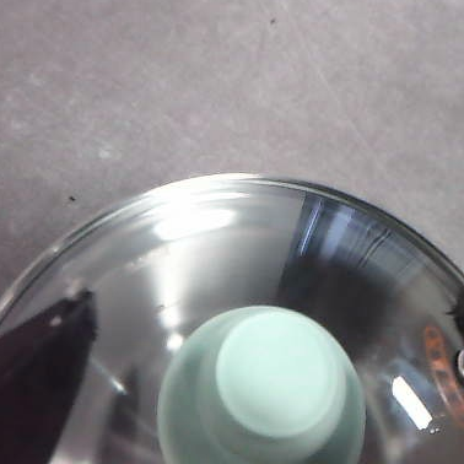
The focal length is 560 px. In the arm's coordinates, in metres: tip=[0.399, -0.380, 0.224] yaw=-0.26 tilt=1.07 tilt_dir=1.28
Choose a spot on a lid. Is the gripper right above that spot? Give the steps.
Lid: pixel (201, 248)
Going straight down, the gripper lands at: (282, 307)
Gap right in the picture ≈ -0.023 m
Gap up in the picture ≈ 0.037 m
Picture right, in the arm's axes = (cos(yaw), sin(yaw)) = (cos(-0.26), sin(-0.26)) = (0.966, -0.257)
Picture up, in the arm's axes = (-sin(yaw), cos(yaw)) = (0.257, 0.966)
Move = gap right * picture right + gap up * picture up = -0.023 * (0.966, -0.257) + 0.037 * (0.257, 0.966) = (-0.013, 0.042) m
Goal = tip + move = (0.399, -0.380) + (-0.013, 0.042) = (0.386, -0.338) m
Length of the move = sqrt((-0.013)^2 + 0.042^2) = 0.044 m
Lined up (within 0.02 m)? 0.044 >= 0.02, so no
